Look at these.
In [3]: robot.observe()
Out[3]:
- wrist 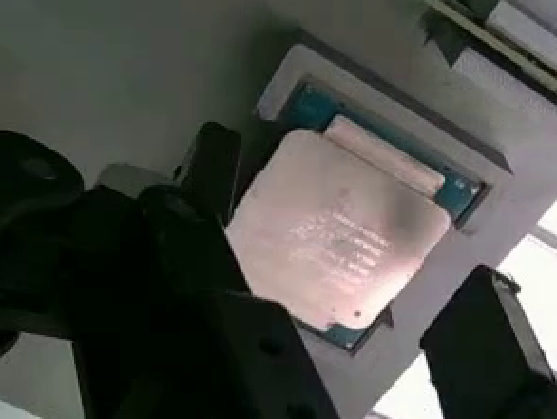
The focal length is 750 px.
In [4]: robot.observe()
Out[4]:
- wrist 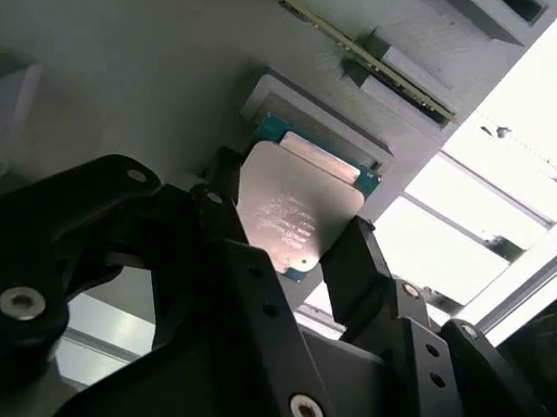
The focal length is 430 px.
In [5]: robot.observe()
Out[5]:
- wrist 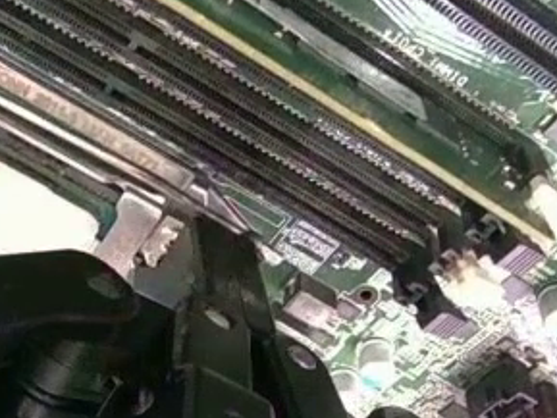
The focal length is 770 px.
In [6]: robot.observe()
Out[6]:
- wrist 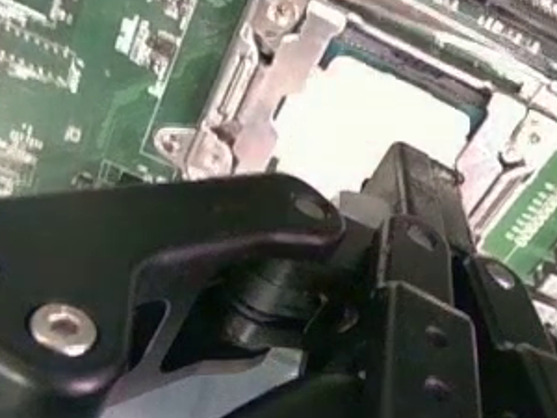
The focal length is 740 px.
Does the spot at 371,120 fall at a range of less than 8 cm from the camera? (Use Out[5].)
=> No.
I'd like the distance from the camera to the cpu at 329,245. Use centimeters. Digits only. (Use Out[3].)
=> 17.0
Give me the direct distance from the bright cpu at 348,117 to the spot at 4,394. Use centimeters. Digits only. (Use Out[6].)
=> 13.0
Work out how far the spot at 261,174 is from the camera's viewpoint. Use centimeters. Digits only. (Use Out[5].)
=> 16.0
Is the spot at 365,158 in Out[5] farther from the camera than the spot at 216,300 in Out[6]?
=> Yes.
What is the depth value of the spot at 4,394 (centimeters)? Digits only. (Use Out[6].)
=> 6.9
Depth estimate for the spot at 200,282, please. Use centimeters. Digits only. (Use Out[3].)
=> 9.8
